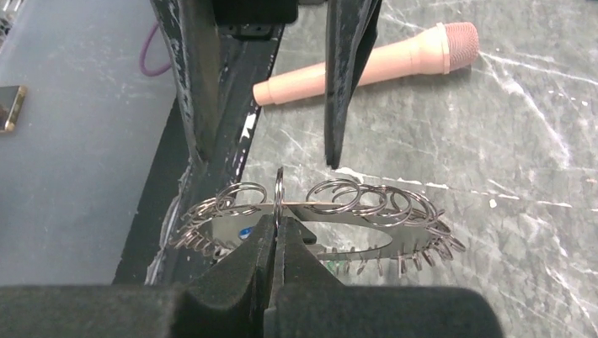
> Check whether the surface at column 205, row 63 lies at a greater depth than the surface at column 581, row 75. Return a boolean.
false
> Please estimate how far the surface at column 509, row 103 lies from the surface at column 581, row 75.
~2.7 inches
> Find the depth of the surface at column 583, row 264.
~12.0 inches
> Need the camera-distance difference: the surface at column 23, row 40 minus the surface at column 391, row 149.
~8.7 inches
> Say whether the surface at column 407, row 151 is located less than 9 inches from the camera that shot this. Return a boolean.
false
> How far does the camera sit from the surface at column 509, row 103?
~14.3 inches
> How far is the surface at column 583, row 264 to the surface at column 391, row 149?
~7.4 inches
